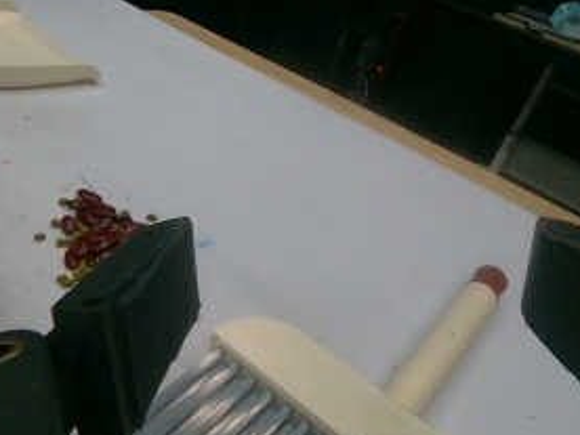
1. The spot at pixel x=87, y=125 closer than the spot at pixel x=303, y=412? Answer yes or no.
No.
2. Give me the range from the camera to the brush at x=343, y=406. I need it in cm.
Approx. 18.8 centimetres.
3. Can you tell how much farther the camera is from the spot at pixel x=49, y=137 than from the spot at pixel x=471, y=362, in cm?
Approx. 9.0 centimetres.
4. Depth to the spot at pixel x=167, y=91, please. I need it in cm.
Approx. 43.9 centimetres.
